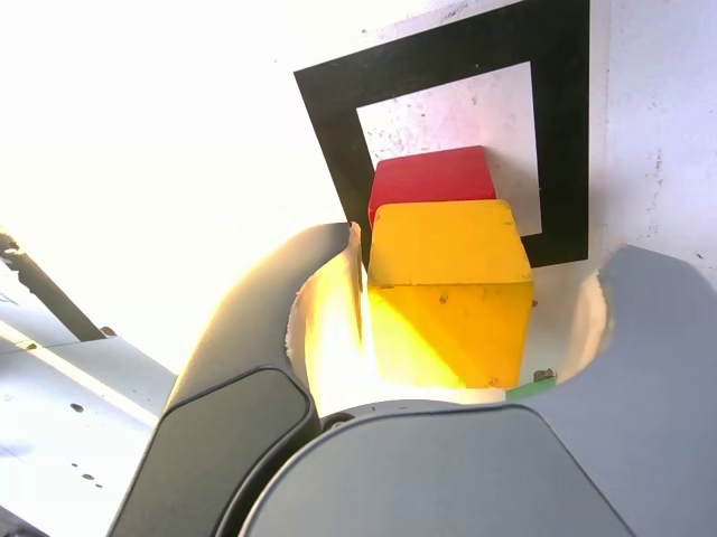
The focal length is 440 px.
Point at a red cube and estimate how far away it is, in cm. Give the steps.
Location: (431, 180)
Edges: (371, 193), (488, 168)
Size in the image = √((488 - 371)² + (193 - 168)²) = 120 px
Physical size ≈ 4.1 cm
Depth = focal length × physical size / size in the image = 440 × 4.1 / 120 = 15.0 cm
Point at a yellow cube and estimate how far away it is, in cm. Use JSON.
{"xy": [448, 291], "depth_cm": 10.8}
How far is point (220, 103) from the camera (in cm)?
16.6
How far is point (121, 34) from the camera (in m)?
0.15
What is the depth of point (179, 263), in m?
0.22
